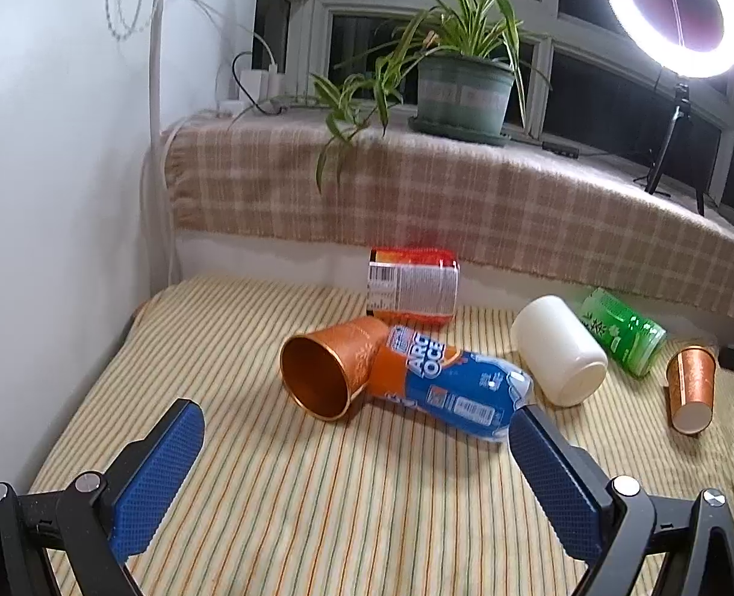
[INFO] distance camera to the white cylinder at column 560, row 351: 12.0 in
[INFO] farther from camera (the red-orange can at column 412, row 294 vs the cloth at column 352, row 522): the red-orange can
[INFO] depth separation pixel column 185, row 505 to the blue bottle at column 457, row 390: 2.4 in
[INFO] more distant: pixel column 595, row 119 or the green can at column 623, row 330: pixel column 595, row 119
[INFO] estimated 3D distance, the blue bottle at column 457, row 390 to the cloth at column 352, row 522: 4.8 in
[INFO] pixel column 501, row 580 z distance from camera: 7.0 in
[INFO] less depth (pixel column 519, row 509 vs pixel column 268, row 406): pixel column 519, row 509
